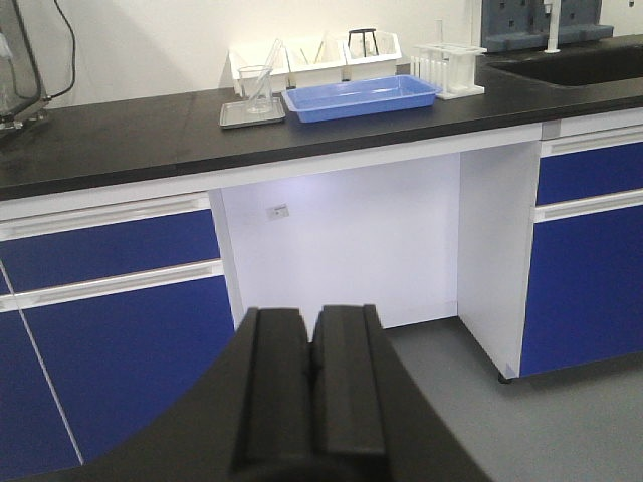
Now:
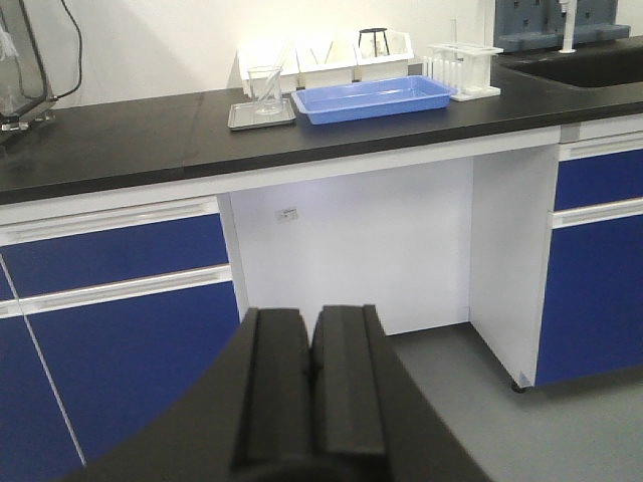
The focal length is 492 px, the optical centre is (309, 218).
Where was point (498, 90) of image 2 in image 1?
[483, 89]
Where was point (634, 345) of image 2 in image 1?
[616, 337]
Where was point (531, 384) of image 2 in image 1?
[517, 374]
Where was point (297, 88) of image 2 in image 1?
[288, 88]
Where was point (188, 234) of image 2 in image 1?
[181, 229]
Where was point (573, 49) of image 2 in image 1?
[557, 49]
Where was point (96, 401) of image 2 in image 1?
[91, 394]
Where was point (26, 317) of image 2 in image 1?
[22, 312]
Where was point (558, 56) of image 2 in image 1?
[542, 56]
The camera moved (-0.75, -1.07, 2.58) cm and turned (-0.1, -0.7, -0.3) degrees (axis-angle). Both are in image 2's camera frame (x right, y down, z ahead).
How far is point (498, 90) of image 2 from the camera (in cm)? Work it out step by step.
Match in image 1: (483, 89)
Lens distortion: small
Corrected for the turn = (483, 89) rotated by (0.1, 0.7, 0.3) degrees = (491, 88)
Shift in x = 491 − 498 = -7 px, too small to triangulate
Estimated depth ≈ 107.6 cm
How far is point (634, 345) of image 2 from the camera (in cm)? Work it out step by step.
Match in image 1: (616, 337)
Lens distortion: small
Corrected for the turn = (616, 337) rotated by (0.1, 0.7, 0.3) degrees = (624, 339)
Shift in x = 624 − 634 = -10 px
Pixels from centre = 624 − 309 = 315 px
Depth = (focal length × move right − pixels from centre × move ahead) ÷ shift = (492 × (-0.75) − 315 × 2.58) ÷ (-10) = (-369 − 812.7) ÷ (-10) = -1181.7 ÷ (-10) = 118.2 cm
